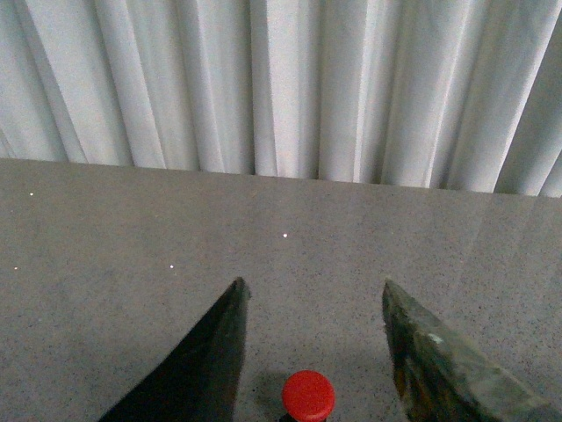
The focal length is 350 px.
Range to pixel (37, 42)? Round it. roughly 60 cm
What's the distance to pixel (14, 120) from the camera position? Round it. roughly 71 cm
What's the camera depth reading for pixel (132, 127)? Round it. roughly 67 cm
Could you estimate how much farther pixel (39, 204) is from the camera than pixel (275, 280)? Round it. roughly 19 cm
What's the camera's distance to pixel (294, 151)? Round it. roughly 67 cm
